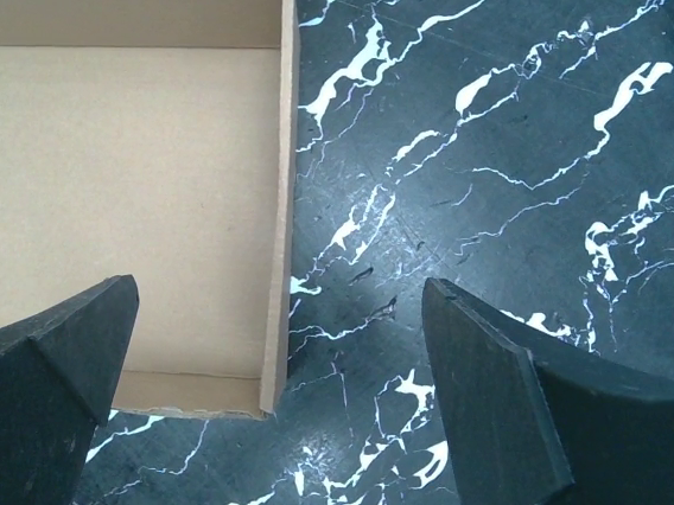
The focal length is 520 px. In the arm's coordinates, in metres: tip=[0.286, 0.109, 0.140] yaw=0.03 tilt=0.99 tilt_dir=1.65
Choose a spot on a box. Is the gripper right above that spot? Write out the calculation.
Box: pixel (48, 77)
Going straight down, the gripper lands at: (293, 289)
Gap right in the image ≈ -0.141 m
Gap up in the image ≈ 0.119 m
Image right, in the arm's axes = (cos(yaw), sin(yaw)) = (cos(0.03), sin(0.03)) = (1.000, 0.030)
Image up, in the arm's axes = (-sin(yaw), cos(yaw)) = (-0.030, 1.000)
Move = gap right × image right + gap up × image up = -0.141 × (1.000, 0.030) + 0.119 × (-0.030, 1.000) = (-0.145, 0.115) m
Goal = tip + move = (0.286, 0.109) + (-0.145, 0.115) = (0.141, 0.224) m
Length of the move = √((-0.145)² + 0.115²) = 0.185 m
Lined up (within 0.02 m)? 0.185 ≥ 0.02, so no
